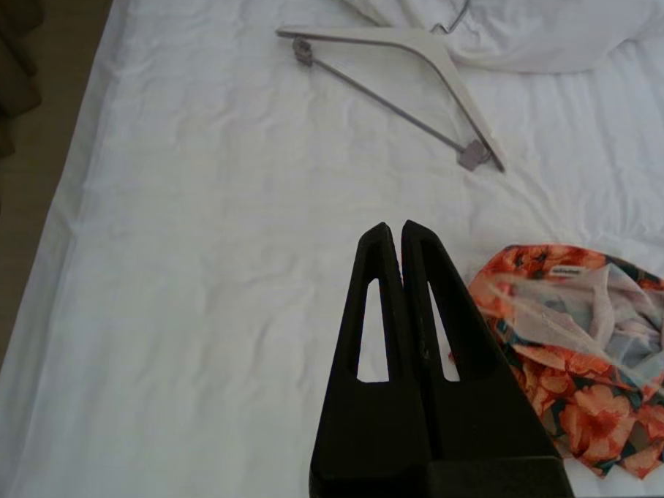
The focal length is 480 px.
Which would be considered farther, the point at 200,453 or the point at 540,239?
the point at 540,239

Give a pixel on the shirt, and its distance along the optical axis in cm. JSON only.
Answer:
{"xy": [589, 356], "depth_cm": 57.1}

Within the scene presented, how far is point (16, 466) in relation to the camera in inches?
20.71

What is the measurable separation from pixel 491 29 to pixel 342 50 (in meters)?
0.25

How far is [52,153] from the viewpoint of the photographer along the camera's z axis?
4.575ft

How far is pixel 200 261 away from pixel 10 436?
0.29m

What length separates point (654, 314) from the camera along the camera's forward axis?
2.030 ft

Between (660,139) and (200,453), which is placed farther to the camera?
(660,139)

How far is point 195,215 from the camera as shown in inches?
26.59

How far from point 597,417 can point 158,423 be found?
525 millimetres

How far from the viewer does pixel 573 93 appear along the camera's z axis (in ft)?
2.78

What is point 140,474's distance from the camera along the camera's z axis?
1.755ft

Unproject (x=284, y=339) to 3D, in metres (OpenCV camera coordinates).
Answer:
(-0.060, 0.118, 0.618)

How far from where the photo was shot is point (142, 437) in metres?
0.55

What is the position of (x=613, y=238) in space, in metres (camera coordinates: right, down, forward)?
(0.440, -0.017, 0.719)

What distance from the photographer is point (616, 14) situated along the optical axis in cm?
79.6

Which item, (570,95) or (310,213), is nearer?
(310,213)

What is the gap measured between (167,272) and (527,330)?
476mm
